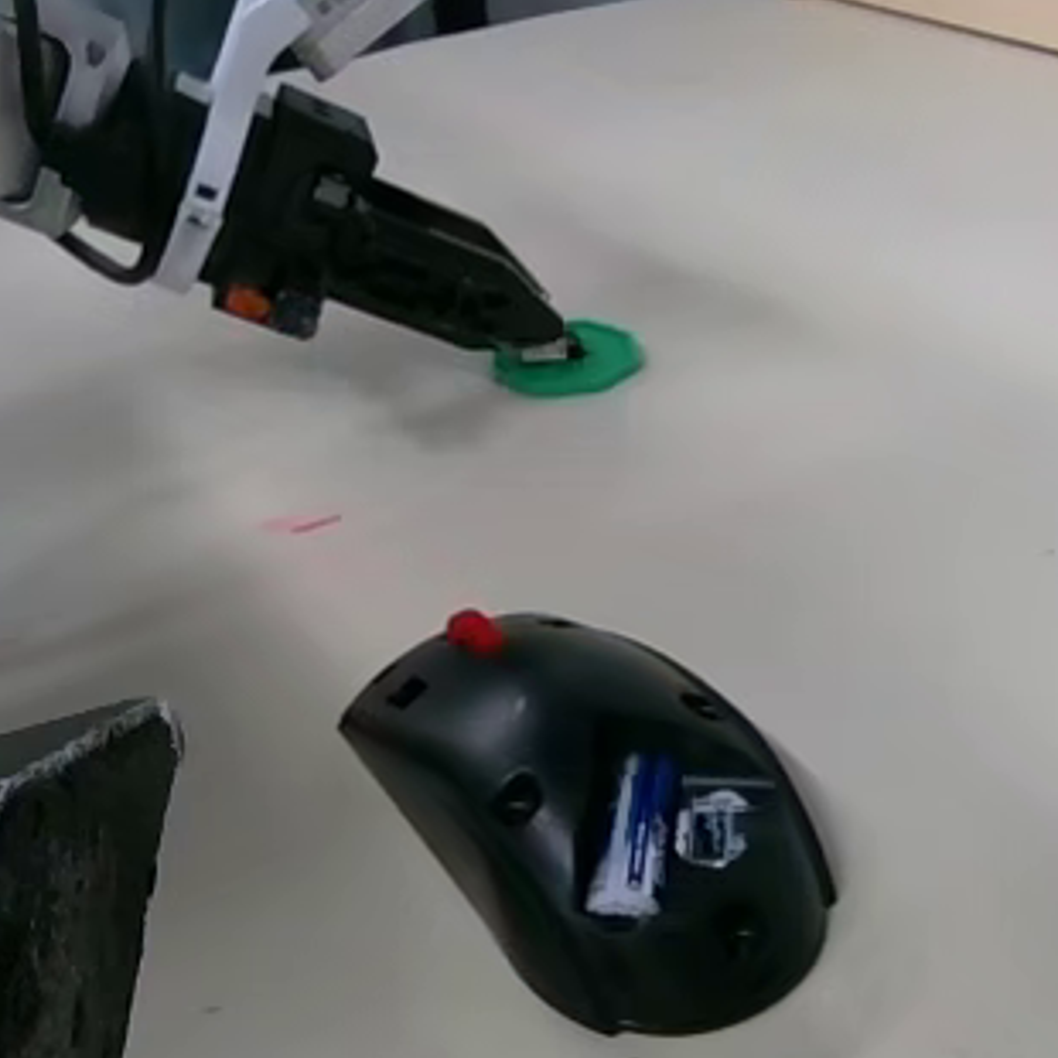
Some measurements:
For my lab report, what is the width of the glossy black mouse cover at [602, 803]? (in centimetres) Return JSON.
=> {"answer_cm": 6}
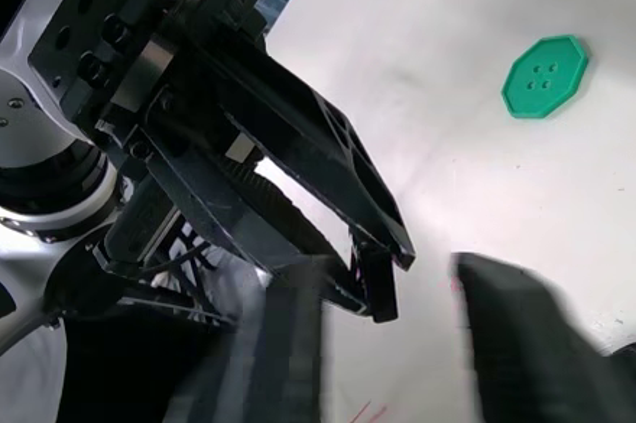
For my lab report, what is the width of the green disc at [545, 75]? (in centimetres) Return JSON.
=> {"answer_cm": 4}
